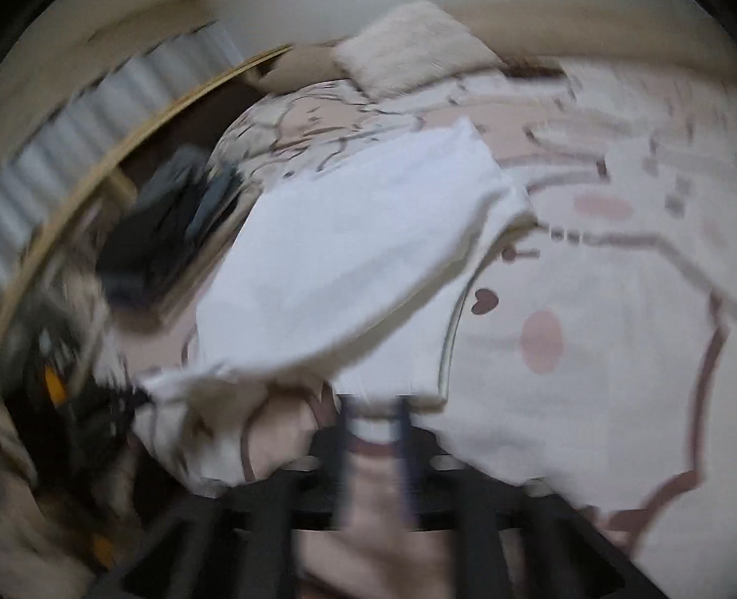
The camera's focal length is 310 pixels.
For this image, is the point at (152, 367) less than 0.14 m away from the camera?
no
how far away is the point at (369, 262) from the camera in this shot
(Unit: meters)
0.28
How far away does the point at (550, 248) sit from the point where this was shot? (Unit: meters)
0.21
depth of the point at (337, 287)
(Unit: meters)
0.27
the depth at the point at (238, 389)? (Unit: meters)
0.24
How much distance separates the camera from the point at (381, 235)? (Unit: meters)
0.30
